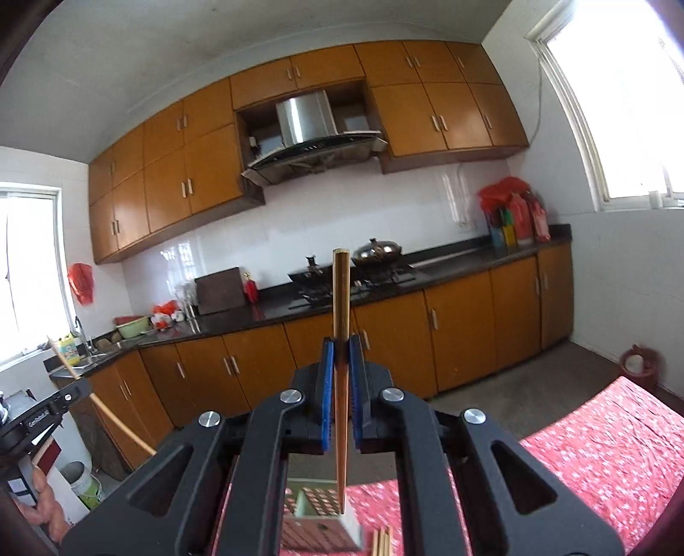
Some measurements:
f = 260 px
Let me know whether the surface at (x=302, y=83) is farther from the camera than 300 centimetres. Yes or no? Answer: No.
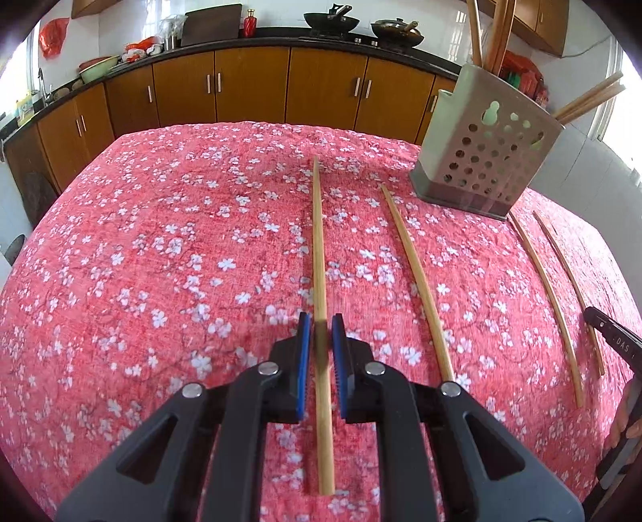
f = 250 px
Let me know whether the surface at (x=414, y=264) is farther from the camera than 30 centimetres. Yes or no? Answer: No.
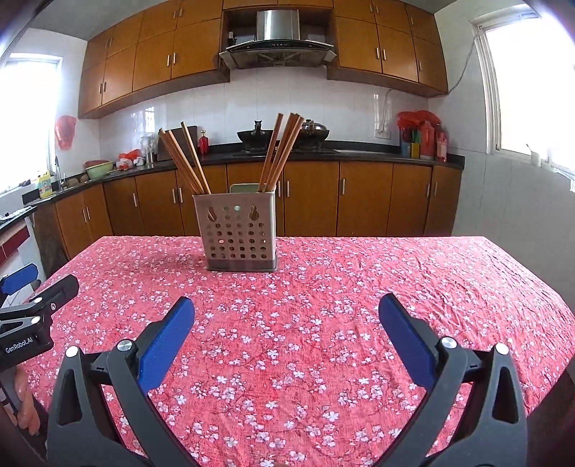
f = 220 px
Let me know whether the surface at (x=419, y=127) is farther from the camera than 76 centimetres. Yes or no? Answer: Yes.
